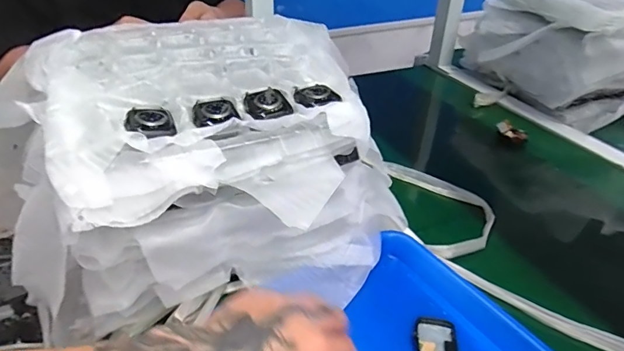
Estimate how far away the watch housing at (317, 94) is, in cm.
42.3
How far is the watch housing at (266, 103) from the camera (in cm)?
40.8
